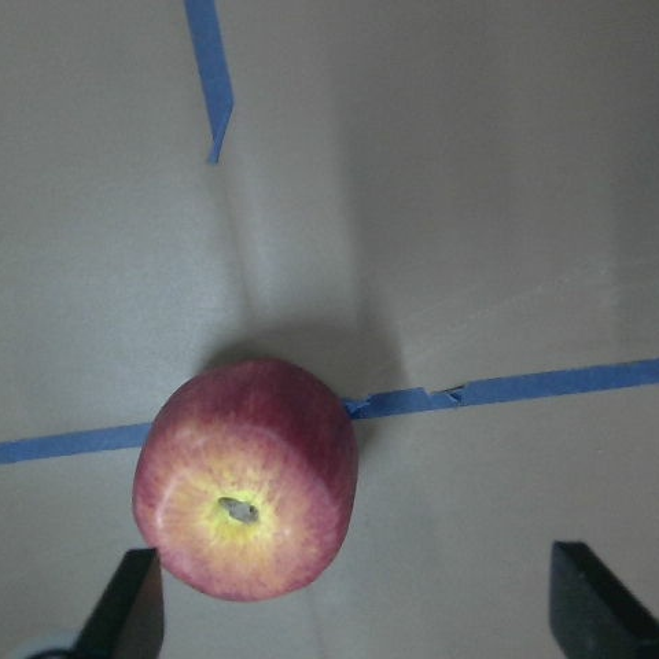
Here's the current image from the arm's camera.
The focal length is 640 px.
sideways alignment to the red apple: Left by 3 centimetres.
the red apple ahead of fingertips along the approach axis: 3 centimetres.
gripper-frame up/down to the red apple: Up by 1 centimetre.
